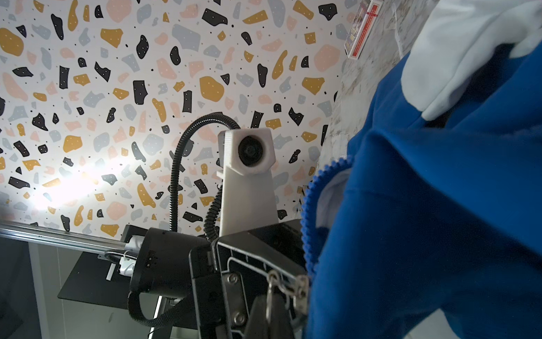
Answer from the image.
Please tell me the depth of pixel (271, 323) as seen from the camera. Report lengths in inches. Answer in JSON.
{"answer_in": 3.0}
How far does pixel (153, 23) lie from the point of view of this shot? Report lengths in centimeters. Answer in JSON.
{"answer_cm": 55.8}
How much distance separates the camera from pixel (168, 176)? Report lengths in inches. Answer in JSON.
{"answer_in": 26.0}
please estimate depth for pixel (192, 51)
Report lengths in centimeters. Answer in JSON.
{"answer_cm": 57.3}
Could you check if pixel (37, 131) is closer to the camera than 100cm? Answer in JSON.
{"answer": true}
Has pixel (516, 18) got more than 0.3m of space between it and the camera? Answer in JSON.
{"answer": false}
